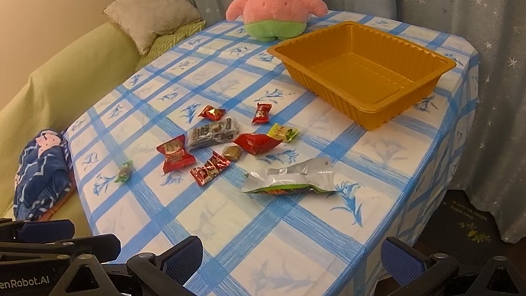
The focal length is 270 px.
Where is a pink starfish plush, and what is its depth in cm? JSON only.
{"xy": [273, 10], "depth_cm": 56.7}
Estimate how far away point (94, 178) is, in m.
0.43
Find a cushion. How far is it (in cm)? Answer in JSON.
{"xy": [153, 10], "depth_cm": 116.7}
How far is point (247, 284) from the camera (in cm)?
26.9
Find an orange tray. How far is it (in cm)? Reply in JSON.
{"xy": [370, 72], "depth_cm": 48.8}
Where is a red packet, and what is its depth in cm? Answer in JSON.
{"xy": [254, 143], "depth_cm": 36.2}
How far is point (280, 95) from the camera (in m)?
0.49
